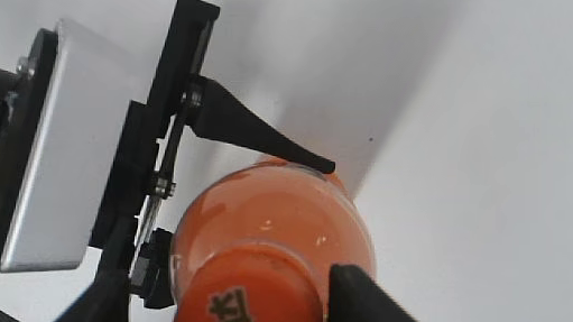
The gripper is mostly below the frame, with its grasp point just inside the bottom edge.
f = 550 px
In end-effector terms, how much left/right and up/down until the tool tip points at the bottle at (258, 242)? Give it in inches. 0.3 in to the right / 0.5 in up
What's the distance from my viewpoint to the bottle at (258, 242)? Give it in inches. approx. 4.8 in
